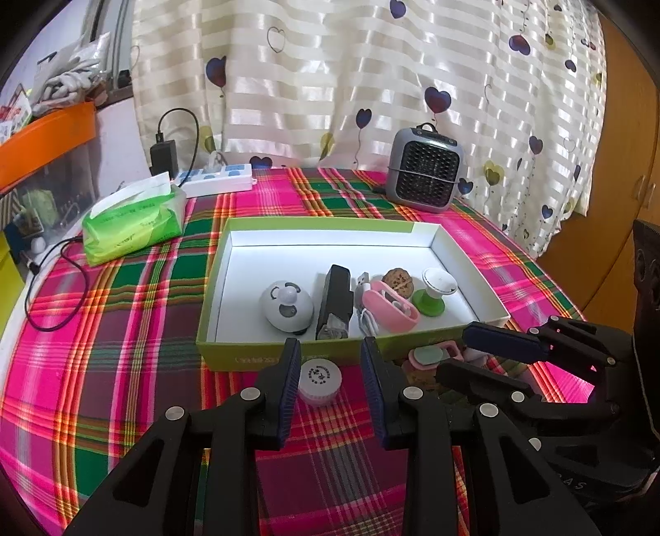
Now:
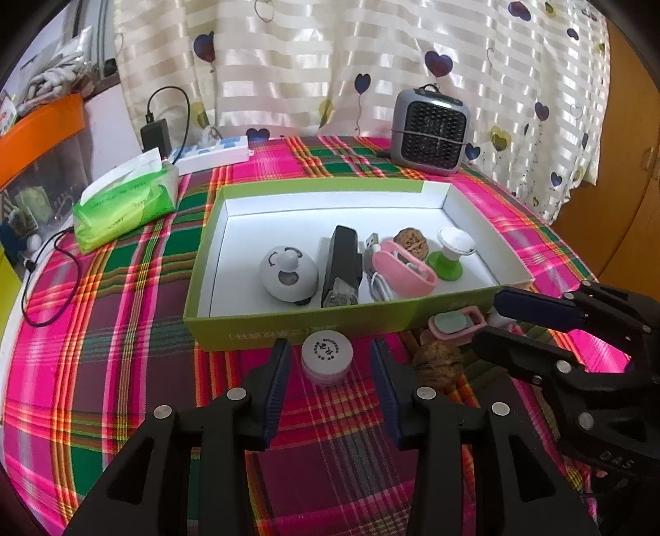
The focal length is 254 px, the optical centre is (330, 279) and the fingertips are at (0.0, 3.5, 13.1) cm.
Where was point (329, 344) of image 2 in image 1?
[321, 370]
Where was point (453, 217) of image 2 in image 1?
[439, 256]
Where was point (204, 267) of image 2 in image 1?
[212, 297]
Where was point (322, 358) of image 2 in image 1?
[315, 382]
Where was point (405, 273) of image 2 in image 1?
[391, 310]
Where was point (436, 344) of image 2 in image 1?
[413, 374]
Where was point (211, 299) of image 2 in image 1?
[217, 325]
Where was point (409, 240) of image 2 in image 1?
[396, 280]
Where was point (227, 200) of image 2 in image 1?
[232, 231]
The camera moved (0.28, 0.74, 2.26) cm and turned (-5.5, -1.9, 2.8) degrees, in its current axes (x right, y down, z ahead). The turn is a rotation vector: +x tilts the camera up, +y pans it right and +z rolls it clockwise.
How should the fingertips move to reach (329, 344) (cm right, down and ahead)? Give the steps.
Match in image 1: (321, 370)
Lens distortion: small
Corrected for the turn = (321, 370) rotated by (5.5, 1.9, -2.8) degrees = (333, 343)
Parallax in x = 333 - 329 = 4 px, too small to triangulate
Estimated depth ≈ 12.9 cm
Right of the camera = (x - centre x) · depth / focal length = (329 - 330) · 12.9 / 254 = -0.1 cm
Down from the camera = (y - centre y) · depth / focal length = (344 - 279) · 12.9 / 254 = 3.3 cm
Offset = (right, down, depth) - fingertips = (-0.1, 3.3, 12.9) - (0.0, 3.5, 13.1) = (-0.1, -0.2, -0.2) cm
Between the fingers? yes
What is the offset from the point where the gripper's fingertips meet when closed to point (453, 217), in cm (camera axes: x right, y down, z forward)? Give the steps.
Match in image 1: (439, 256)
Lens distortion: too large to triangulate
Estimated depth ≈ 25.1 cm
Right of the camera ≈ 13.5 cm
Down from the camera ≈ -6.8 cm
Offset = (right, down, depth) - fingertips = (13.5, -6.8, 25.1) - (0.0, 3.5, 13.1) = (13.5, -10.3, 12.0) cm
Between the fingers? no
